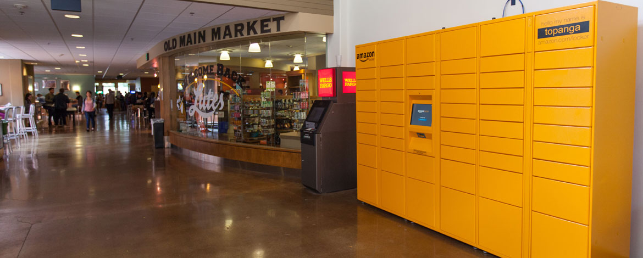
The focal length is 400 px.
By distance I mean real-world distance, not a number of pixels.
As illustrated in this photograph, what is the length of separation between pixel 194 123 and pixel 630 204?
8.13 meters

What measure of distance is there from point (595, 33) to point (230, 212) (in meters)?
3.85

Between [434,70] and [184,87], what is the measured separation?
742 centimetres

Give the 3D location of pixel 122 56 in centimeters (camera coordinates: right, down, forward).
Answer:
(-716, -261, 1456)

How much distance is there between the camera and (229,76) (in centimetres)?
796

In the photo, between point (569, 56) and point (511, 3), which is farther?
point (511, 3)

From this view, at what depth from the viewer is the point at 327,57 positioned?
275 inches

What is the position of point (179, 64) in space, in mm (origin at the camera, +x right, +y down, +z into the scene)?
(-3493, -1594, 9969)

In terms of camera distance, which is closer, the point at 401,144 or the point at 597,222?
the point at 597,222

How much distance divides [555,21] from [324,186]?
3.49 metres

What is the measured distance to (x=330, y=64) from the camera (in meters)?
6.93

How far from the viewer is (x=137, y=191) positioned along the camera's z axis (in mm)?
5719

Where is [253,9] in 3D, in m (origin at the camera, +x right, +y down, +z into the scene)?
(-1.07, -1.89, 6.35)

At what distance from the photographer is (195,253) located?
11.4 ft

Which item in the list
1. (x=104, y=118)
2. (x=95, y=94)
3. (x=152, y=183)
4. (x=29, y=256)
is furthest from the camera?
(x=95, y=94)

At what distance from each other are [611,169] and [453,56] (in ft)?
4.90

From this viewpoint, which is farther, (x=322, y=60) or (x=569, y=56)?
(x=322, y=60)

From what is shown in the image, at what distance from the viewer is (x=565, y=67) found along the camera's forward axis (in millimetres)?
2801

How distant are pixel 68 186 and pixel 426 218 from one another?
5203 millimetres

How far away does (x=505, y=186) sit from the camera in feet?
10.7

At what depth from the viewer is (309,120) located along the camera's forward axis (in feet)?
18.8

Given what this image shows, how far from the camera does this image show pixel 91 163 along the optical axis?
798 centimetres

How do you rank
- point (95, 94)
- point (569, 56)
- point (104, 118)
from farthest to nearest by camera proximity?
point (95, 94)
point (104, 118)
point (569, 56)
